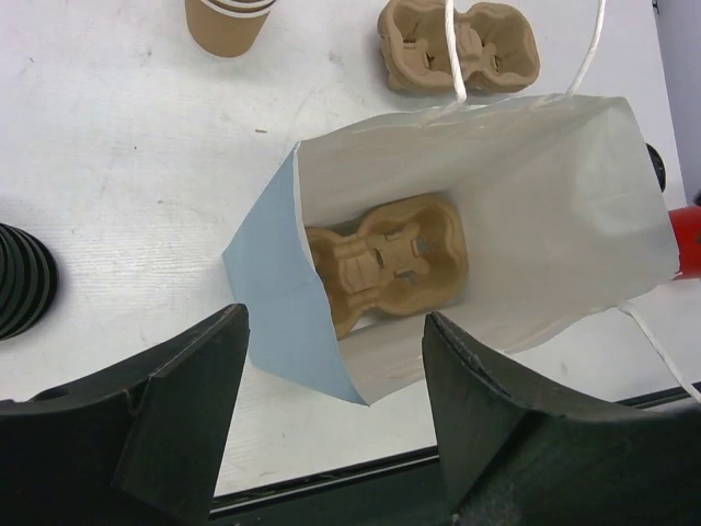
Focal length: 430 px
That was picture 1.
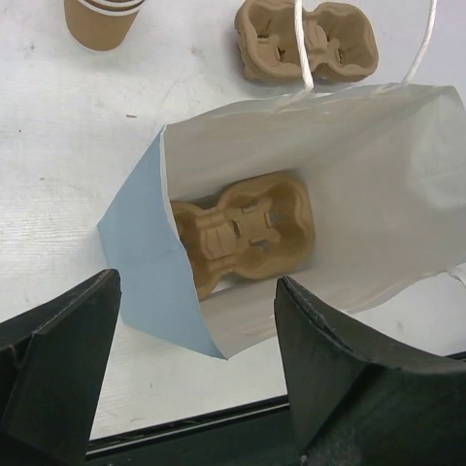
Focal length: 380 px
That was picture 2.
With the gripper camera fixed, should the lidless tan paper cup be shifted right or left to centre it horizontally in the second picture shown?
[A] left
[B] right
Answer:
B
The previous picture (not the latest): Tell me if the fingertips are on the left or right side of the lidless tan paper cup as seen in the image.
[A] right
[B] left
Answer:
A
